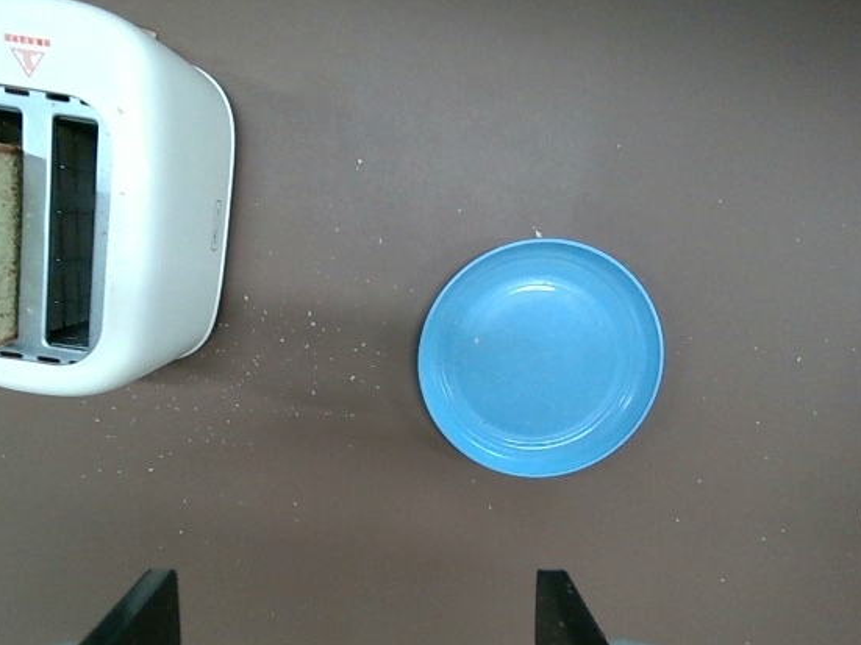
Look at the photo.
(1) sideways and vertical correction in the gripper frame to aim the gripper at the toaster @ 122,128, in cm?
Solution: Left 13.7 cm, then up 16.8 cm.
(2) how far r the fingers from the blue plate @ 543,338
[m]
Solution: 0.372 m.
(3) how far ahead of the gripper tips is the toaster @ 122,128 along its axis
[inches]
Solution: 6.8 in.
